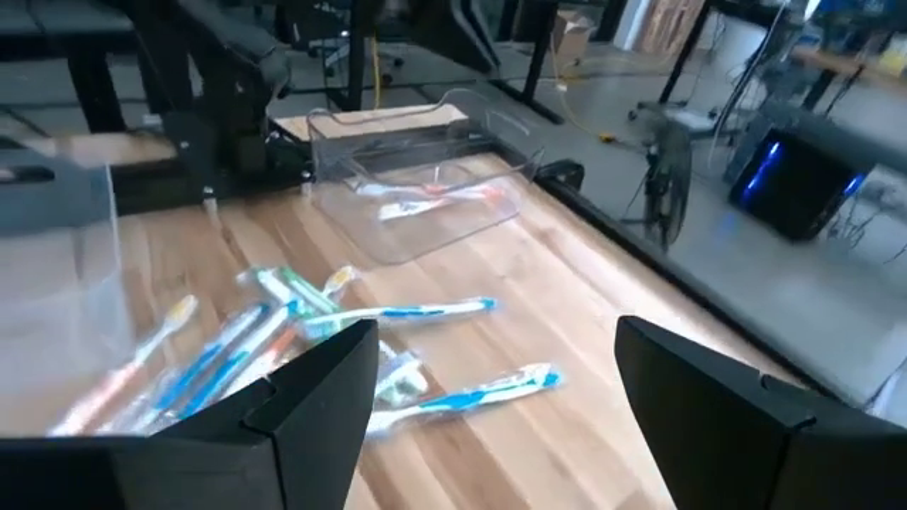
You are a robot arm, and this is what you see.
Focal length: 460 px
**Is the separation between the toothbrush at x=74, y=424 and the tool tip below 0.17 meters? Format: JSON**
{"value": false}

